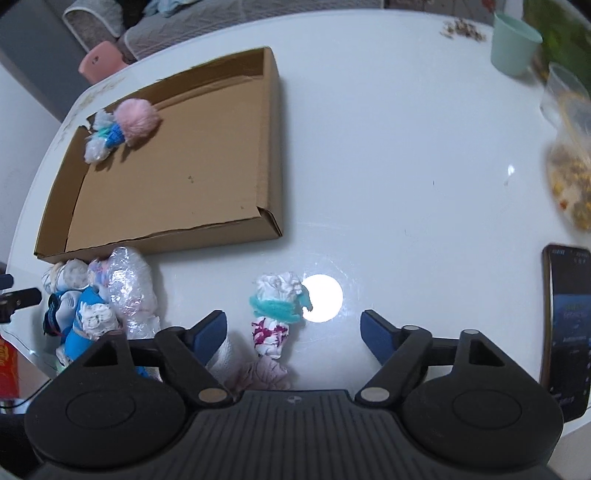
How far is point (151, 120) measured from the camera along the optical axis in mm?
257

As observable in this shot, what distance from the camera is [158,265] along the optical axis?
0.23 meters

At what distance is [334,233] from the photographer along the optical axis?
21.0cm

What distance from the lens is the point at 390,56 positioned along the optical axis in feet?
0.89

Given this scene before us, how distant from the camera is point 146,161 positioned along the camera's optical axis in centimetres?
25.9

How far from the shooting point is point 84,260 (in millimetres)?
216

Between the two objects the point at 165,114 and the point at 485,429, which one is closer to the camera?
the point at 485,429

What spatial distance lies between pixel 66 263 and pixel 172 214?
14.0 cm

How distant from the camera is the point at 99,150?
0.799 feet

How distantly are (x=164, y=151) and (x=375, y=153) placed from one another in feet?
0.71

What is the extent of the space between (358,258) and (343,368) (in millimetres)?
81

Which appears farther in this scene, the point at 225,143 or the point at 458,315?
the point at 225,143

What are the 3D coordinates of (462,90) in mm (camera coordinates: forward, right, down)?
(238, 190, -198)

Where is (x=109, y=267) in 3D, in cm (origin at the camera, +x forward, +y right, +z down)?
(19.0, -16.3, 0.8)

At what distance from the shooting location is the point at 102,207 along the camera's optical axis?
257 mm

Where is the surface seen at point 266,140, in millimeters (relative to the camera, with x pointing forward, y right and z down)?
(185, -26, -86)

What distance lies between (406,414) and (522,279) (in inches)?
7.96

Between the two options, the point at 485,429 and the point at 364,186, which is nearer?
the point at 485,429

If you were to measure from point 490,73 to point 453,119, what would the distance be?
5.91 inches

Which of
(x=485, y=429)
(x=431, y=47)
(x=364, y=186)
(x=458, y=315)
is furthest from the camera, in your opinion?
(x=431, y=47)

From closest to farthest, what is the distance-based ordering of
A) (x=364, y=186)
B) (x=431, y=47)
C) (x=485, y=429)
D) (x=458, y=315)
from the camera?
(x=485, y=429) → (x=458, y=315) → (x=364, y=186) → (x=431, y=47)

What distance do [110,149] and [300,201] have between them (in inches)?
9.99

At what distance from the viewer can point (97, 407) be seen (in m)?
0.04
